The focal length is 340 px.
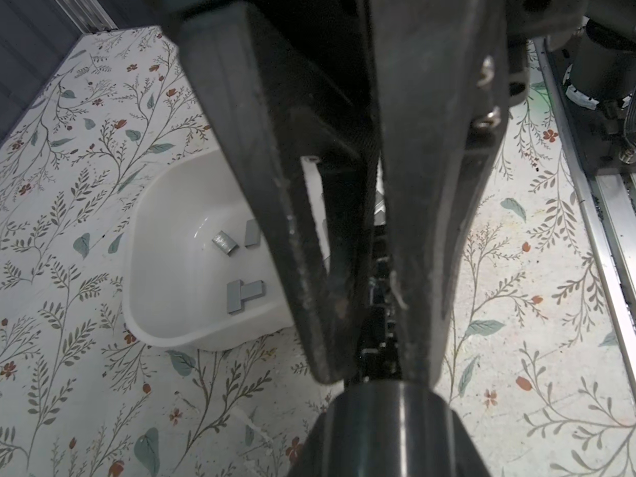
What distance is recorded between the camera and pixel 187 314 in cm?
32.2

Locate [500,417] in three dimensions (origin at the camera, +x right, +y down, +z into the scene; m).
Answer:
(0.127, 0.116, 0.221)

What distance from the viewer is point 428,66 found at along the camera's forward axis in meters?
0.054

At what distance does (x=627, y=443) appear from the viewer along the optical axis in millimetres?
190

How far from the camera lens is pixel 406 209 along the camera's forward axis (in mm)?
61

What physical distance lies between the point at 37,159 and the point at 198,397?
404 millimetres

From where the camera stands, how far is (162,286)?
313 mm

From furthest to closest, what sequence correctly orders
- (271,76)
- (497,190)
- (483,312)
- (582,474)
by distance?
(497,190) → (483,312) → (582,474) → (271,76)

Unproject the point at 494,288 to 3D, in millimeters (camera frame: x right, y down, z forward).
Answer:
(145, 38, 261)

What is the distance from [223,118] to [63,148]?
54.4cm

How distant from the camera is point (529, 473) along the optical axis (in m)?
0.202

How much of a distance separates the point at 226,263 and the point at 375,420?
299 mm

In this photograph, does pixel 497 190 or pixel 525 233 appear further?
pixel 497 190

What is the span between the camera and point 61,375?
350 millimetres

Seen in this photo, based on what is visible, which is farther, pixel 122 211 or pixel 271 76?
pixel 122 211

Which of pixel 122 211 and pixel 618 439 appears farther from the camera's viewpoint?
pixel 122 211

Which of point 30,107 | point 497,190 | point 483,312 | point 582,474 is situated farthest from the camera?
point 30,107

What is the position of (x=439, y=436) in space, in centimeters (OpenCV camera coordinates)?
(2.4, 3.6, 6.5)

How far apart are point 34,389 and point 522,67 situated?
0.427 metres

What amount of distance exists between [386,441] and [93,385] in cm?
34.4

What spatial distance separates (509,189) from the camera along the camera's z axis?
29.7 cm

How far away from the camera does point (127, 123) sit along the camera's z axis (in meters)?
0.510

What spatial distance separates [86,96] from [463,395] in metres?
0.619
